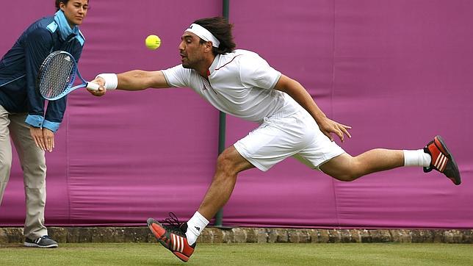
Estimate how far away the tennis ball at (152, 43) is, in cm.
1333.6
